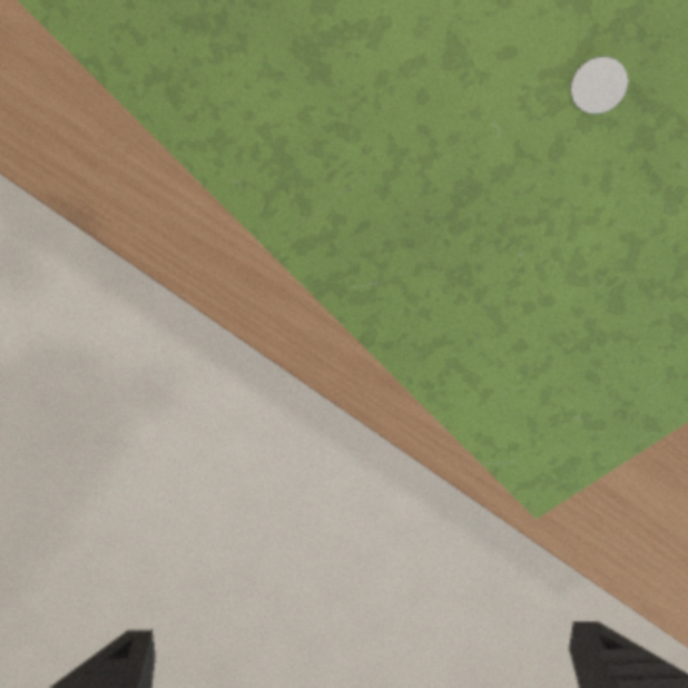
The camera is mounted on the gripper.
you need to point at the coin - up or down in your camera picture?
Up
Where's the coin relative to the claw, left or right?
Right
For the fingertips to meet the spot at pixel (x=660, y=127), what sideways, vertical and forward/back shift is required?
Right 146 millimeters, then up 14 millimeters, then forward 279 millimeters
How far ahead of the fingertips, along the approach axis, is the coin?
276 millimeters
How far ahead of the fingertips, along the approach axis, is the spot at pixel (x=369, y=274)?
282 millimeters
